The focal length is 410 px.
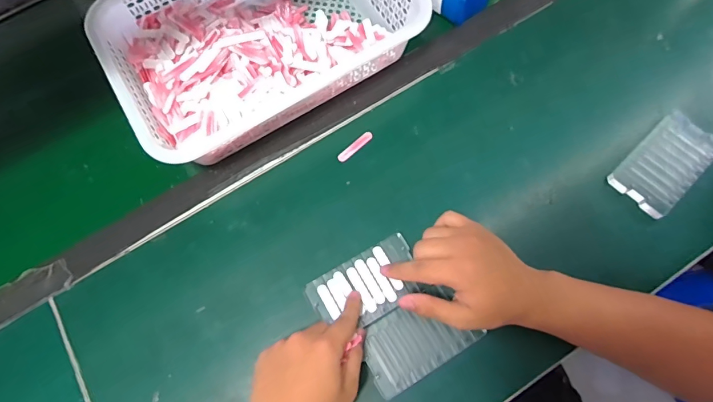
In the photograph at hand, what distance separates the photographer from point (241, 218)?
47.0cm

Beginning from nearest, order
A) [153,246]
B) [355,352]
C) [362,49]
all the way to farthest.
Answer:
[355,352], [153,246], [362,49]

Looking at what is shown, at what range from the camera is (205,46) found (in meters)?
0.499

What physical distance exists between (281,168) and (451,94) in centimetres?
23.1

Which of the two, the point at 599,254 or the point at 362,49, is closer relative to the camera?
the point at 599,254

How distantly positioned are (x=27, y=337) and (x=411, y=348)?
411 mm

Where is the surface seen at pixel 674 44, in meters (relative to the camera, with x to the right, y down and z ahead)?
(0.407, -0.199, 0.531)

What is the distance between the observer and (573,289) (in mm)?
389

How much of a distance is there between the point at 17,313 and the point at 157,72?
313 millimetres

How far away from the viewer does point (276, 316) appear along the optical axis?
43.1 cm

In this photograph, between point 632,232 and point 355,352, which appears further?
point 632,232

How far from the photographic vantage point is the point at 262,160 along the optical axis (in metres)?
0.496

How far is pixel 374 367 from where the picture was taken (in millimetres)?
410

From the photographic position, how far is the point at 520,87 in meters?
0.516

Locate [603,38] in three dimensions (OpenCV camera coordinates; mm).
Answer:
(324, -213, 543)

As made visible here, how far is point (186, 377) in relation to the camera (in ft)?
1.379

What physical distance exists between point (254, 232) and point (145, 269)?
0.429 ft

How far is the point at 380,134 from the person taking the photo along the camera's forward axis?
19.75 inches

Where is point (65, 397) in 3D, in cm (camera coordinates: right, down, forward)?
(-31.4, 21.2, 43.7)

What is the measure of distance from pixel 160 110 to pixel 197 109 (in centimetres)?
4.6

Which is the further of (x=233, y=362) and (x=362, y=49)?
(x=362, y=49)

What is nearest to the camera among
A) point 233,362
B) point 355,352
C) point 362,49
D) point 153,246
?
point 355,352

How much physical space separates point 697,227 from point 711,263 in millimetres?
361
